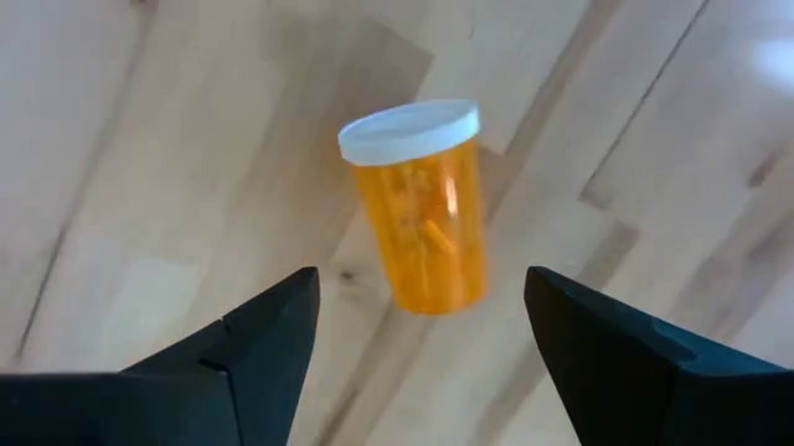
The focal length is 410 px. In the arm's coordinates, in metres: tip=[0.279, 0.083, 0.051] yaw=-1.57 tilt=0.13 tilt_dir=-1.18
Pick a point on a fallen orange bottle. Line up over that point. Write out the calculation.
Fallen orange bottle: at (419, 212)
Spot straight below the gripper: (416, 251)
Error right in the image: about 0.000 m
Error up in the image: about 0.014 m
Image right, in the arm's axes = (cos(yaw), sin(yaw)) = (cos(-1.57), sin(-1.57)) = (0.001, -1.000)
Image up, in the arm's axes = (-sin(yaw), cos(yaw)) = (1.000, 0.001)
Move = error right * image right + error up * image up = 0.000 * (0.001, -1.000) + 0.014 * (1.000, 0.001) = (0.014, 0.000) m
Target = tip + move = (0.279, 0.083) + (0.014, 0.000) = (0.293, 0.083) m
Length of the move = sqrt(0.014^2 + 0.000^2) = 0.014 m
Already lined up (within 0.02 m)? 0.014 < 0.02, so yes
